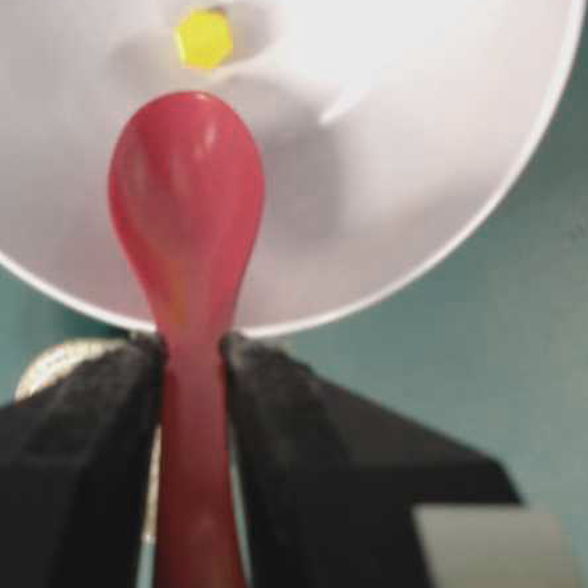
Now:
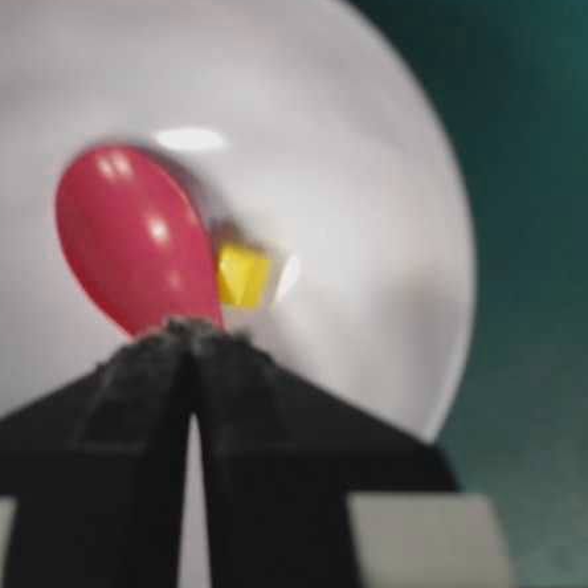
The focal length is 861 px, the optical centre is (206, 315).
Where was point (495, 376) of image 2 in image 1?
out of view
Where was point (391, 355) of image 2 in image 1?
[491, 40]
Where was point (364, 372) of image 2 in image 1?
[457, 62]
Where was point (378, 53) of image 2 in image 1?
out of view
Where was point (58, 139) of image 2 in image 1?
out of view
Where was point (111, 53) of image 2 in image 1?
out of view
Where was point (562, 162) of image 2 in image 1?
out of view
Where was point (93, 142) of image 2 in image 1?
out of view
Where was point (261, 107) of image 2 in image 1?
out of view
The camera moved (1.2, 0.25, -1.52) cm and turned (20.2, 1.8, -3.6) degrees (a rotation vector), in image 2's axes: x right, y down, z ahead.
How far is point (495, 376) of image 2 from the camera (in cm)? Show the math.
Same point in image 1: out of view, so can't triangulate
Estimated depth ≈ 25.7 cm
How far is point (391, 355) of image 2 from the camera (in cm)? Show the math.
Same point in image 1: (491, 40)
Lens distortion: small
With the camera's turn undone = (491, 40) rotated by (-20.2, -1.8, 3.6) degrees = (456, 370)
Disparity in x = 456 - 391 = 65 px
Pixels from centre = 456 - 206 = 250 px
Depth = (focal length · move right - pixels from centre · move ahead) / disparity = (861 · 1.2 - 250 · (-1.52)) / 65 = (1033.2 - (-380)) / 65 = 1413.2 / 65 = 21.7 cm
